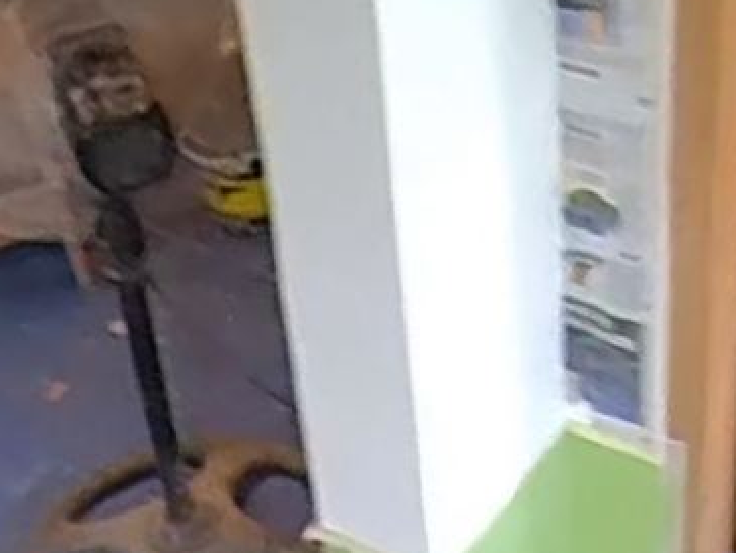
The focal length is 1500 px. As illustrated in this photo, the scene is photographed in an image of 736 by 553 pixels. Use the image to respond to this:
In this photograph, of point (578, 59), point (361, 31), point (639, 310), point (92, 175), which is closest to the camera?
point (361, 31)

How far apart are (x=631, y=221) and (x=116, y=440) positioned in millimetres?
1214

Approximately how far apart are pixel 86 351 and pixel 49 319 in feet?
0.236

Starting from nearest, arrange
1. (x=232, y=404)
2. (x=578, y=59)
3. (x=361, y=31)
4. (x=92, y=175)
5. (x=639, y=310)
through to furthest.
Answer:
(x=361, y=31) → (x=578, y=59) → (x=639, y=310) → (x=92, y=175) → (x=232, y=404)

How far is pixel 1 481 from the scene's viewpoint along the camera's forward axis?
2254 millimetres

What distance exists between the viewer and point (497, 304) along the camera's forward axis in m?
1.356

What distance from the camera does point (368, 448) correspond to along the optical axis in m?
1.295

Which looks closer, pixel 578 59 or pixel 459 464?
pixel 578 59

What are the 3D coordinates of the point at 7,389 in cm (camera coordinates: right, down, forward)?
(-52.8, 16.7, 225.7)

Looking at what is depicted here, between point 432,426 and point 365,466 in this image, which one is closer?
point 365,466

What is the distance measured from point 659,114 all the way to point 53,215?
2.402ft

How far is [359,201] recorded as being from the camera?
114.5 cm

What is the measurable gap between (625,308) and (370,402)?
0.250 m

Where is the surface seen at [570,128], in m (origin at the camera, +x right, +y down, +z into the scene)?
(0.170, -0.124, 1.241)

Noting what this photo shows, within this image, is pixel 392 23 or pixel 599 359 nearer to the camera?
pixel 392 23

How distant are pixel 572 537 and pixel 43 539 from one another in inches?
34.71

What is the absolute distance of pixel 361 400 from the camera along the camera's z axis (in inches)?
49.86

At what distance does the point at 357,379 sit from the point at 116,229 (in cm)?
50.9

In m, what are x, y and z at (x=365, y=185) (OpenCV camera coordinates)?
(-0.001, -0.069, 1.133)

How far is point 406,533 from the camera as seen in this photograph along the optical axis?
134.1 centimetres

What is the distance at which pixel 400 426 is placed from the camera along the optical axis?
1.283m

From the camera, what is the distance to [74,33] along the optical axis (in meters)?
1.582

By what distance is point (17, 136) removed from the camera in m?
1.644
